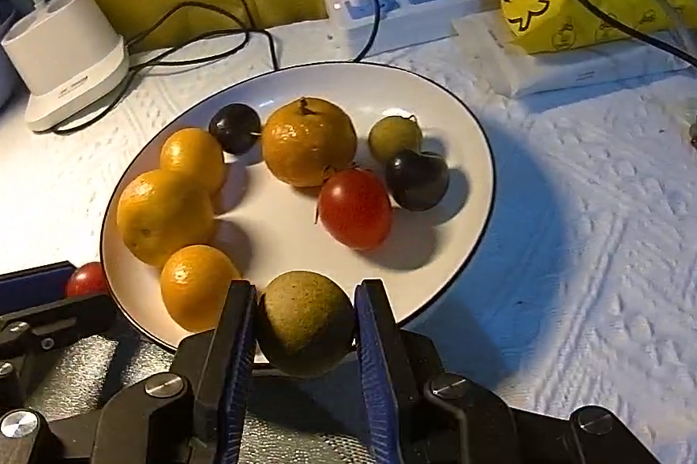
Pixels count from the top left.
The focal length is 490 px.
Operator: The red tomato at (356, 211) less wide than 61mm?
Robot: yes
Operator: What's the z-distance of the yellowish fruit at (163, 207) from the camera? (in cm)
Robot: roughly 19.4cm
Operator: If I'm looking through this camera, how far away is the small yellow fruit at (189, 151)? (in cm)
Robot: roughly 23.2cm
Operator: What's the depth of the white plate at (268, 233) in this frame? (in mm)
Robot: roughly 219mm
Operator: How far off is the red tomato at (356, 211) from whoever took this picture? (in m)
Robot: roughly 0.185m
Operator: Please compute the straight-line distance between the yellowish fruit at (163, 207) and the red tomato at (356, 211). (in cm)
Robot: roughly 7.8cm
